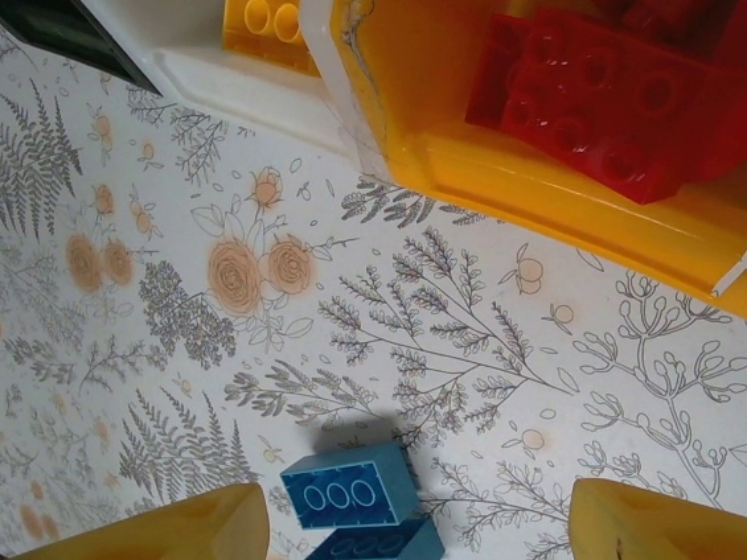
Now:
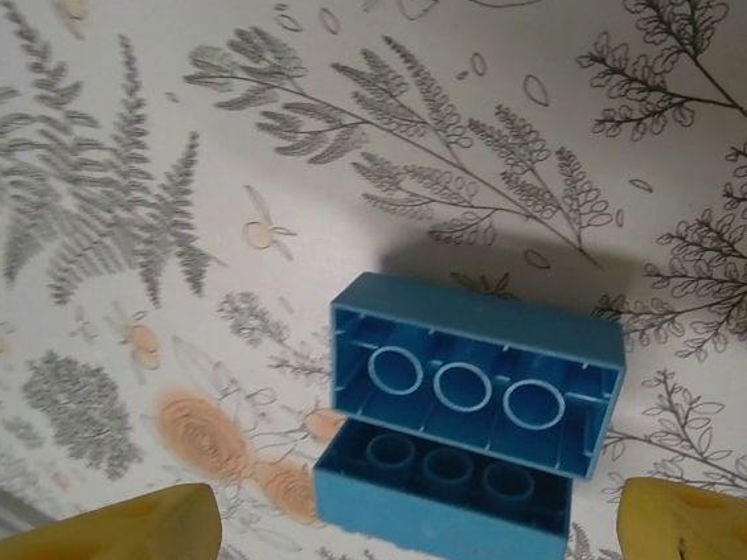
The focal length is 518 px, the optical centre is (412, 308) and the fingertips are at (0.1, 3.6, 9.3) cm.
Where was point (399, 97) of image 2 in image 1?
[288, 378]
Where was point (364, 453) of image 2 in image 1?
[329, 552]
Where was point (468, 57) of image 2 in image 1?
[300, 356]
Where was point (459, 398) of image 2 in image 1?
[339, 501]
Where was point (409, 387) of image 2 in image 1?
[322, 504]
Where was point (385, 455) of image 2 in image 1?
[337, 550]
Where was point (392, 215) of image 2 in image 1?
[307, 427]
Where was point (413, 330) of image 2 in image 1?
[315, 475]
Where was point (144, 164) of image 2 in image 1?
[223, 440]
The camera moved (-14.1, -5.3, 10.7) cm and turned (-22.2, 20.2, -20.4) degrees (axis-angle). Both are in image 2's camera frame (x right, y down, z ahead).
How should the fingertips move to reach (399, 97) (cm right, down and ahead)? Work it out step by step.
In image 1: (288, 378)
Lens distortion: small
Without the rotation = (288, 378) rotated by (22.2, -20.2, 20.4) degrees = (76, 73)
Shift in x = 76 - 399 = -323 px
Pixels from centre = 76 - 412 = -336 px
Depth = (focal length × move right - pixels from centre × move ahead) / shift = (518 × (-14.1) - (-336) × 10.7) / (-323) = (-7303.8 - (-3595.2)) / (-323) = -3708.6 / (-323) = 11.5 cm
Right of the camera = (x - centre x) × depth / focal length = (399 - 412) × 11.5 / 518 = -0.3 cm
Down from the camera = (y - centre y) × depth / focal length = (97 - 308) × 11.5 / 518 = -4.7 cm
From the fingertips = (right, down, depth) - fingertips = (-0.3, -4.7, 11.5) - (0.1, 3.6, 9.3) = (-0.4, -8.3, 2.2) cm
If I closed now, would that point be between the fingertips? no
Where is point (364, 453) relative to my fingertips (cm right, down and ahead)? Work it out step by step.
In image 1: (329, 552)
Lens distortion: small
Without the rotation = (329, 552) rotated by (22.2, -20.2, 20.4) degrees = (88, 277)
Shift in x = 88 - 364 = -276 px
Pixels from centre = 88 - 412 = -324 px
Depth = (focal length × move right - pixels from centre × move ahead) / shift = (518 × (-14.1) - (-324) × 10.7) / (-276) = (-7303.8 - (-3466.8)) / (-276) = -3837 / (-276) = 13.9 cm
Right of the camera = (x - centre x) × depth / focal length = (364 - 412) × 13.9 / 518 = -1.3 cm
Down from the camera = (y - centre y) × depth / focal length = (453 - 308) × 13.9 / 518 = 3.9 cm
From the fingertips = (right, down, depth) - fingertips = (-1.3, 3.9, 13.9) - (0.1, 3.6, 9.3) = (-1.4, 0.3, 4.6) cm
If I closed now, would that point be between the fingertips? no
